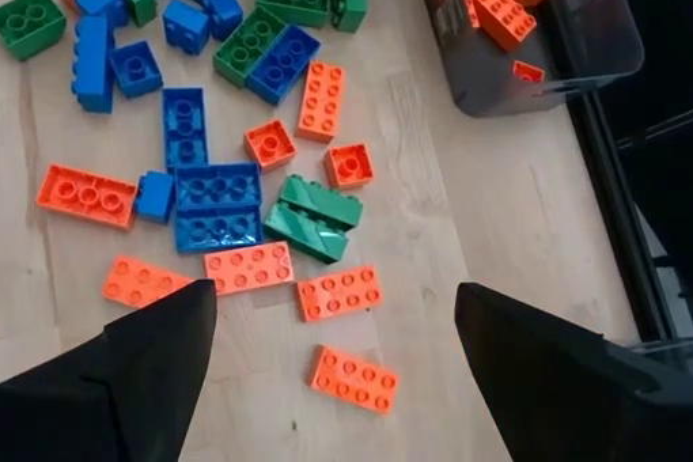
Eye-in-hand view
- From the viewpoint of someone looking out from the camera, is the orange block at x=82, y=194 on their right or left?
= left
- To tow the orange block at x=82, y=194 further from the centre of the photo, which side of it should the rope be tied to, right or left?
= left
